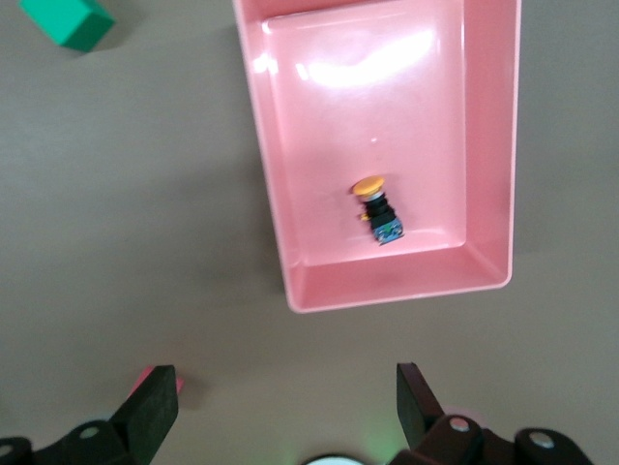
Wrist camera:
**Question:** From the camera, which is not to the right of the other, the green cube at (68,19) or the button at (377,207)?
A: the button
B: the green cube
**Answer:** B: the green cube

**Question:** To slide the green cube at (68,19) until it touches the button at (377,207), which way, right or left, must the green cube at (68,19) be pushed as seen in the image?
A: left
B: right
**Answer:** B: right

